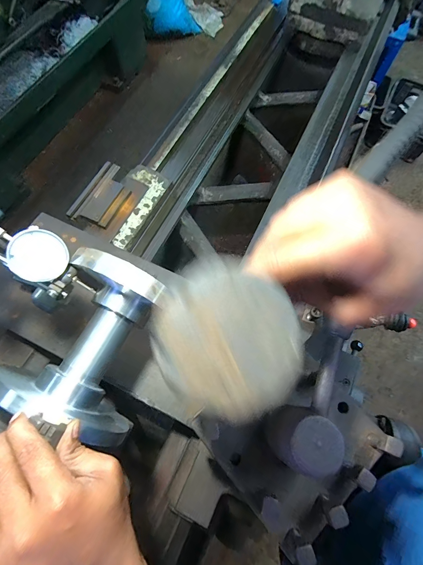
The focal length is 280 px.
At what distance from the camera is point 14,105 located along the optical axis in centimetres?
157.6

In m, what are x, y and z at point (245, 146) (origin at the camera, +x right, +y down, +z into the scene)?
(0.118, -0.469, 0.968)

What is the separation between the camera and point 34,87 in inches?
65.30

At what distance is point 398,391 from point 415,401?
105 millimetres

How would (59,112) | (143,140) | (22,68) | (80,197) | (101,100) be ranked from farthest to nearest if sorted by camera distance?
(143,140) → (101,100) → (59,112) → (22,68) → (80,197)

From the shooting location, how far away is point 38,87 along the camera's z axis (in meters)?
1.685

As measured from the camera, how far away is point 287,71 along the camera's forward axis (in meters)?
1.262

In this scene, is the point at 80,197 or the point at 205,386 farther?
the point at 80,197

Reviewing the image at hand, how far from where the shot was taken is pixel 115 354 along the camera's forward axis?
349 millimetres

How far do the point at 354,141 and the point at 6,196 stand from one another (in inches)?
74.28

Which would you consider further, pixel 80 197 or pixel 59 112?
pixel 59 112

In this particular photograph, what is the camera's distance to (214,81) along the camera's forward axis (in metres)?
1.099

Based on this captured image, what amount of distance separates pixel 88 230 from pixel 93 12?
2.081 meters

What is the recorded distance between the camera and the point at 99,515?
0.199 metres

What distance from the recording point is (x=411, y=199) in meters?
1.766

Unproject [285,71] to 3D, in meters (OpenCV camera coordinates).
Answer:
(0.335, -0.958, 1.272)

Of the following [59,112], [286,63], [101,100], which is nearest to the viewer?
[286,63]

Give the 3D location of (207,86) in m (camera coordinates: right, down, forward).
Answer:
(-0.016, -0.755, 1.078)

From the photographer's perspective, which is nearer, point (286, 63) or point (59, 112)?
point (286, 63)

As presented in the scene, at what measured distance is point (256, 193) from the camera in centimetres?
83.2

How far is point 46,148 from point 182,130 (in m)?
1.267

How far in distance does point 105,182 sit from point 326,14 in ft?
3.116

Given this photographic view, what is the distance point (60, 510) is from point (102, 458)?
0.049 meters
